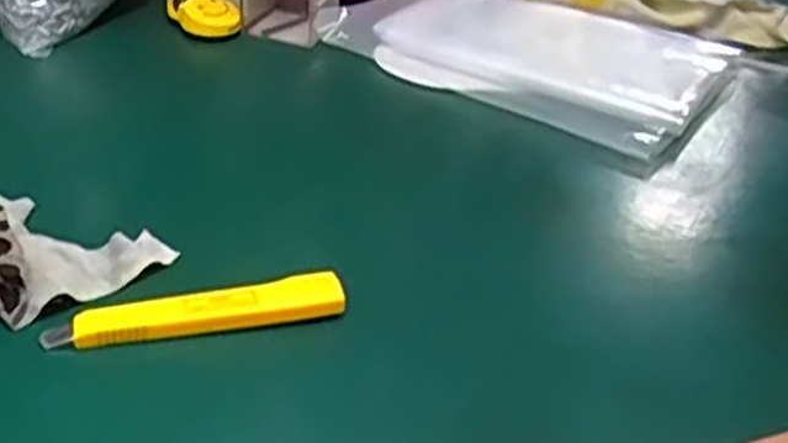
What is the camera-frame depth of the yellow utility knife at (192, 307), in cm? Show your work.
Edges: (38, 338), (345, 290)
Real size across the view ≈ 13.2 cm
Apparent size = √((345 − 38)² + (338 − 290)²) = 311 px
Focal length ≈ 940 px
Distance = focal length × real size / apparent size = 940 × 13.2 / 311 = 39.9 cm
